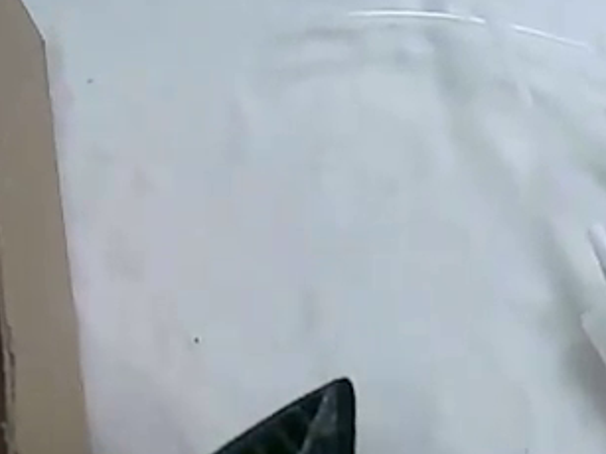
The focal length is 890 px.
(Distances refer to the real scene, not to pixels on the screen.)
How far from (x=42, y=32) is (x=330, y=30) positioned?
0.082 meters

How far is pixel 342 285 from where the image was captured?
0.226 metres

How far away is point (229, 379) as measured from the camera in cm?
21.7

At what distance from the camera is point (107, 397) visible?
0.217 meters

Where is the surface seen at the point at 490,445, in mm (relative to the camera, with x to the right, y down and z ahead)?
(44, 51, 203)

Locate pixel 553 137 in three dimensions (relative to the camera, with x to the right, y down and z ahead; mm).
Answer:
(69, -25, 242)

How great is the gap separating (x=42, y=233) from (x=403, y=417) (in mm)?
94

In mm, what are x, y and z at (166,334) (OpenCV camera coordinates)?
(-33, 27, 224)

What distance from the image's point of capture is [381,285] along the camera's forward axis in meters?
0.226

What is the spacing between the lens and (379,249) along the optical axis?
0.756 feet

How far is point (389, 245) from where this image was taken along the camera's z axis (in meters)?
0.231

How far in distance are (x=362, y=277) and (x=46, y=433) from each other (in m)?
0.086

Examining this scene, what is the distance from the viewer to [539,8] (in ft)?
0.865

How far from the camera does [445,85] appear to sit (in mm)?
253

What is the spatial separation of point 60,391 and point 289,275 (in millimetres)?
63

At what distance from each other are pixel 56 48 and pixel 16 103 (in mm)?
55

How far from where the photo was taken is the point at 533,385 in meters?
0.209

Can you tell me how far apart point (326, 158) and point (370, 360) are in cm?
5.9
